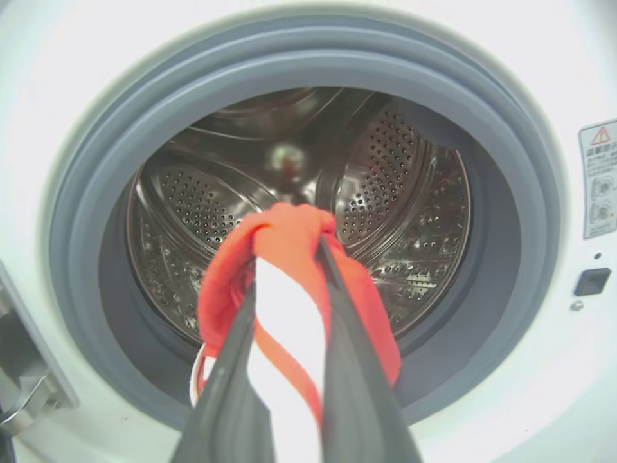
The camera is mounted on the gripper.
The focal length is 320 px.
**Please tell me the depth of point (114, 168) as seen from the camera. Roughly is fine. Don't use digits.**
Sixteen centimetres

**When you look at this photo, can you tell me which of the two, point (135, 417) or the steel drum located at (408, 193), is positioned farther away from the camera that took it?**
The steel drum located at (408, 193)

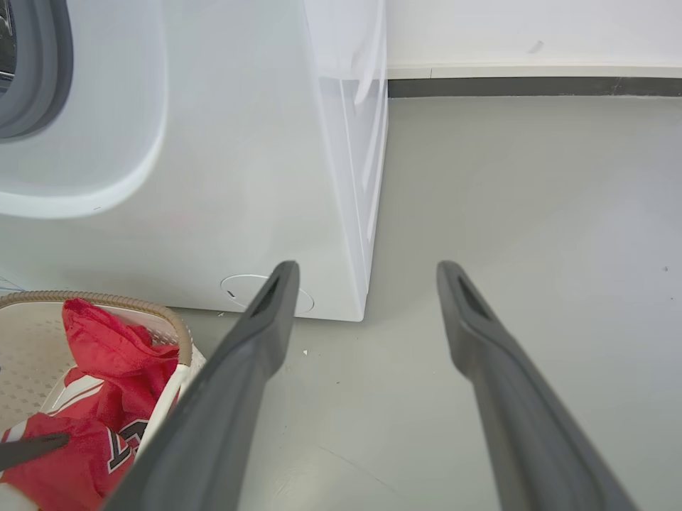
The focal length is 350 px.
**Please tell me the depth of the grey door seal located at (55, 64) as seen from the camera. Roughly is fine. Don't use digits.**
Twenty-three centimetres

**When you look at this photo, can you tell me which of the two, point (669, 393) or point (659, 70), is positioned farther away from the camera that took it?**
Point (659, 70)

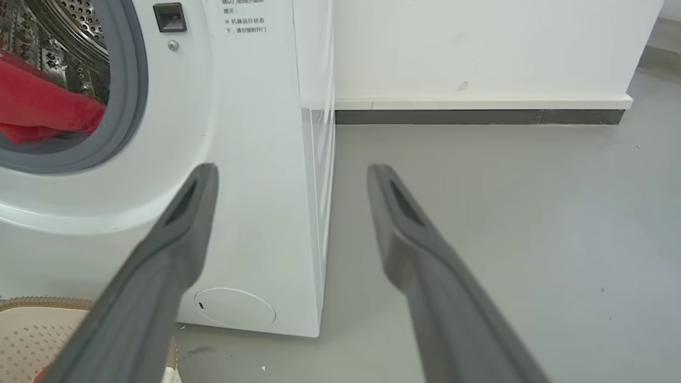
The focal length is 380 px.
**Please tell me the depth of point (540, 45) as seen from the camera. Roughly is fine. Don't use digits.**
Eighty-five centimetres

**When you look at this photo, can you tell me which of the two, point (3, 261) or point (181, 163), is positioned farther away from the camera that took it?**
Point (3, 261)

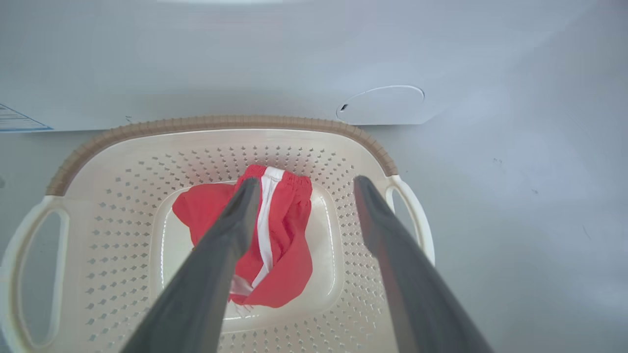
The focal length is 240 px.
**Please tell me the depth of point (179, 215) as seen from the camera. Roughly is fine. Don't use digits.**
Thirty centimetres

**When you look at this photo, can you tell me which of the two, point (48, 68) or point (499, 143), is positioned farther away from the camera that took it?**
Point (499, 143)

